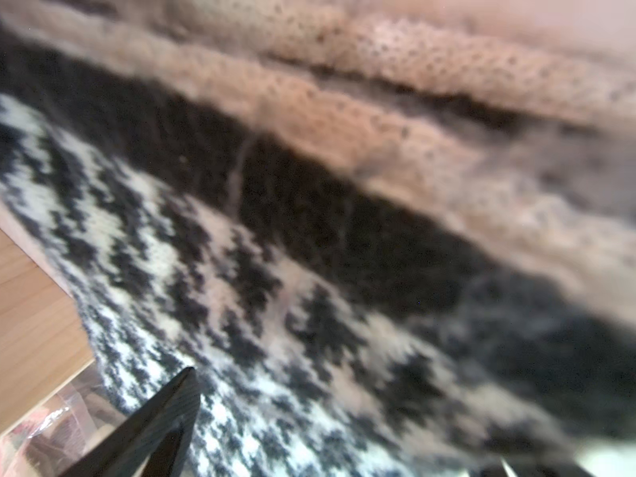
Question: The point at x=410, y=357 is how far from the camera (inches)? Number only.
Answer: 3

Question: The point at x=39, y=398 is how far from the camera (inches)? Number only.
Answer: 9

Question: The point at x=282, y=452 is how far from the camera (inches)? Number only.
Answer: 6

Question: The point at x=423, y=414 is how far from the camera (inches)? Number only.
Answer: 3

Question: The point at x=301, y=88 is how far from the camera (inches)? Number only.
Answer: 3

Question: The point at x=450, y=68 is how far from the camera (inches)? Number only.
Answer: 2

